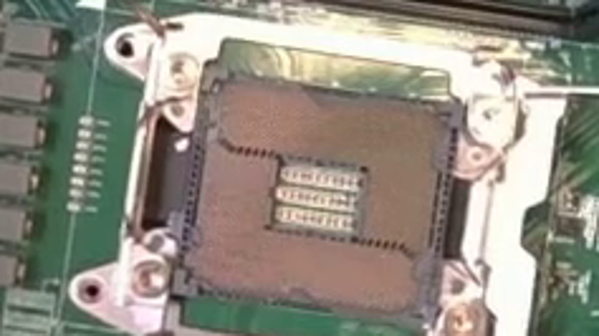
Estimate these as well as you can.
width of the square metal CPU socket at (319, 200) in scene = 0.059 metres
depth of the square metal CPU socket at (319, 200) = 0.227 metres
